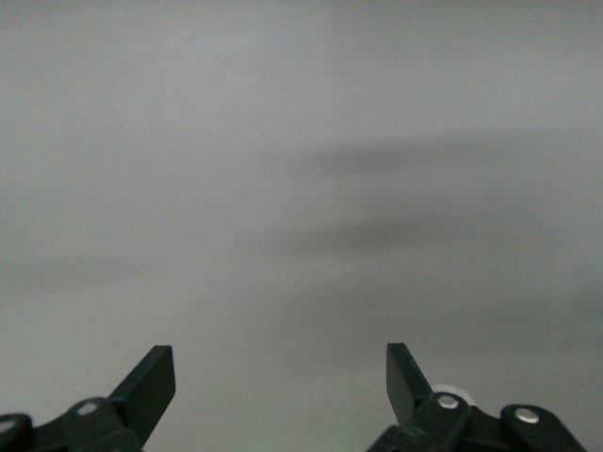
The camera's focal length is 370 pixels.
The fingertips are 11.0 in off the table.
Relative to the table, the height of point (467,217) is 0.0 in.
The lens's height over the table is 16.3 in.
